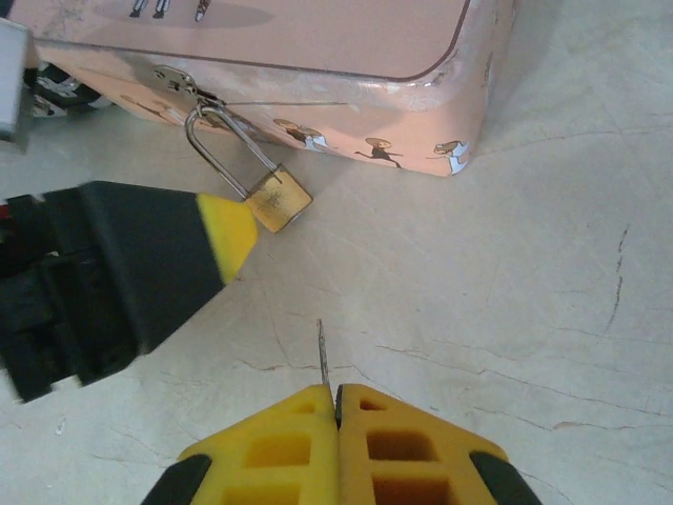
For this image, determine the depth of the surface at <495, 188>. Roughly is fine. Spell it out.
twenty centimetres
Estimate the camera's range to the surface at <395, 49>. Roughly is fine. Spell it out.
thirteen centimetres
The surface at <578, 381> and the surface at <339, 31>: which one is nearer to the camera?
the surface at <339, 31>
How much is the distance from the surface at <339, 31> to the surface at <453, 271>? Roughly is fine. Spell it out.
twelve centimetres
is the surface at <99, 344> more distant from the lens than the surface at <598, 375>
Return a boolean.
false
